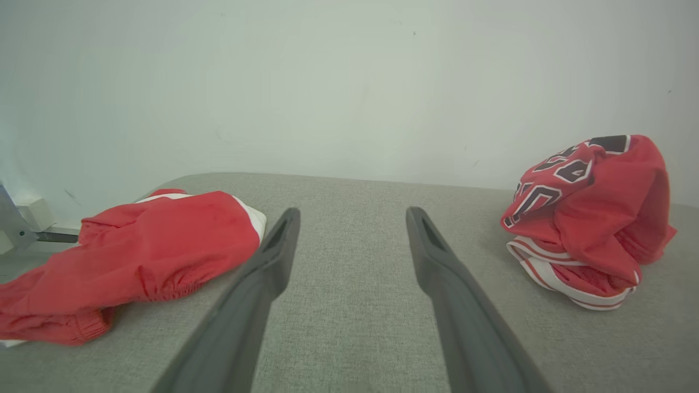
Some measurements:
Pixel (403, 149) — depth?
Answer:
around 0.602 metres
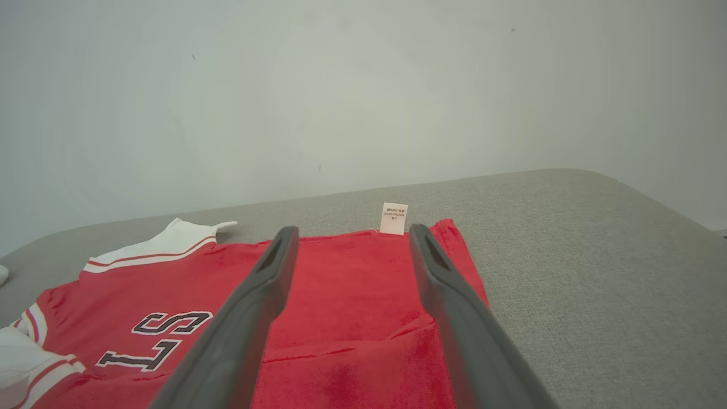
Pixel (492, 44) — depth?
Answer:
around 0.481 metres
